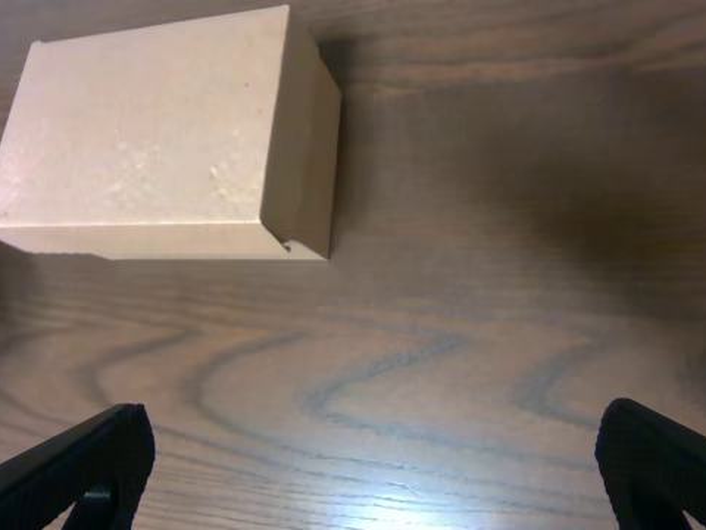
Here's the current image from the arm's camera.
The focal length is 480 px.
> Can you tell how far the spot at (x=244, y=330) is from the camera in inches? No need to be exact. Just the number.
14
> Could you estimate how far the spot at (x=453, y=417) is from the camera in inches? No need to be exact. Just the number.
12
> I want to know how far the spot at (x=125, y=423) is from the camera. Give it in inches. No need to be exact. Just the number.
4
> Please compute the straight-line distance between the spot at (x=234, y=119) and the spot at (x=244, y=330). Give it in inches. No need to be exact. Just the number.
6
